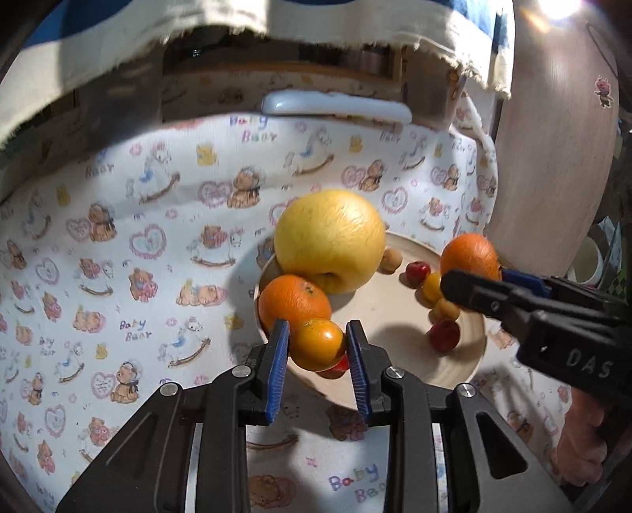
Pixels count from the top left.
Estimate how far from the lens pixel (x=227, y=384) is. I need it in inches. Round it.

It's about 3 in away.

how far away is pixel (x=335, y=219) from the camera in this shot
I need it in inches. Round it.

Roughly 6 in from the viewpoint.

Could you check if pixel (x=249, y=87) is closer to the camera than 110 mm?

Nope

